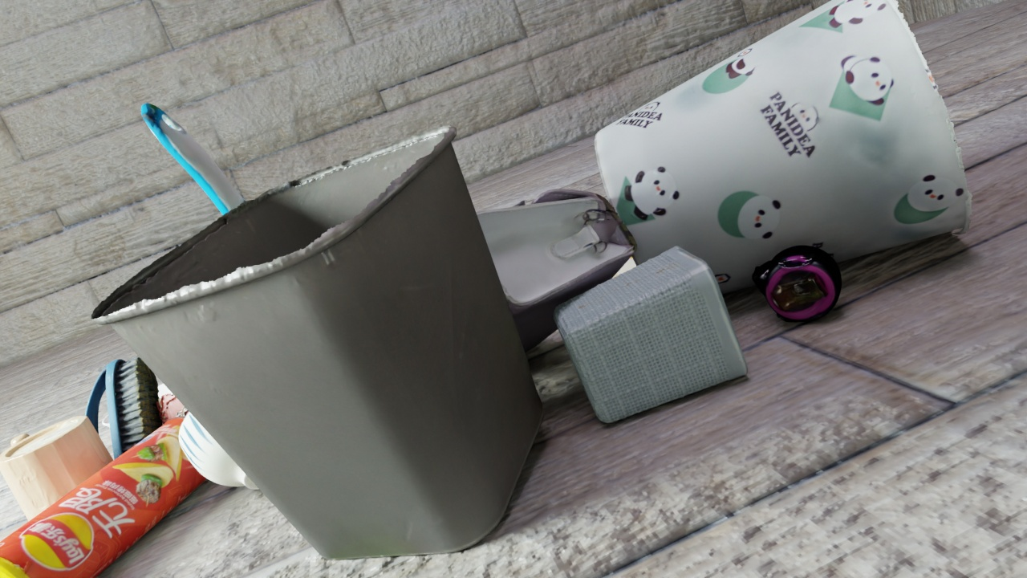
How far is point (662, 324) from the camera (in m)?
0.503
